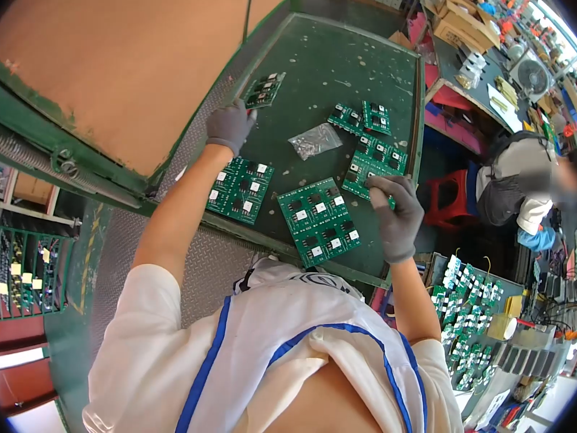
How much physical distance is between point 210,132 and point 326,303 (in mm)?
354

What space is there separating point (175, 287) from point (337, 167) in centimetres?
42.7

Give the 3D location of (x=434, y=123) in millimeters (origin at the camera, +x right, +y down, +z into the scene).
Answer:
(994, -623, 1184)

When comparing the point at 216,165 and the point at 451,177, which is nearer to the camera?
the point at 216,165

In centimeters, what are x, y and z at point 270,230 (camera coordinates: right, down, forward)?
(-4.0, 3.1, 50.0)

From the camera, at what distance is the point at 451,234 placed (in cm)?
112.5

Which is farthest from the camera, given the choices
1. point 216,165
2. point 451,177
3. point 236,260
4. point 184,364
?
point 451,177

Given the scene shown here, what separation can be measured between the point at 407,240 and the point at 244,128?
13.53 inches

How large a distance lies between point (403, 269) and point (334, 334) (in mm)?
160

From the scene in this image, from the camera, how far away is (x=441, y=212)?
1216 millimetres

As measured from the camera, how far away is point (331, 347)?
0.637ft

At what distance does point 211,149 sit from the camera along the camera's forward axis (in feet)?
1.221

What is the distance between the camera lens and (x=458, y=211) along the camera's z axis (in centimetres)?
106.6

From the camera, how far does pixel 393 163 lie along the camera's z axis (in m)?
0.493

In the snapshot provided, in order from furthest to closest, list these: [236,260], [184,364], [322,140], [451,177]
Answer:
[451,177]
[322,140]
[236,260]
[184,364]

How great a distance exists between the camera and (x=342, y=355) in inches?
7.26

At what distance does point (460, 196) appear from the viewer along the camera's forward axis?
104.6 centimetres

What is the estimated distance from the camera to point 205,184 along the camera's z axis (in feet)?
1.171

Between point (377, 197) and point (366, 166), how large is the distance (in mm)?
214

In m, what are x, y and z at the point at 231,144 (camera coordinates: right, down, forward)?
(-0.105, -0.134, 0.390)

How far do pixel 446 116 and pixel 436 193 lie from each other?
0.544 m
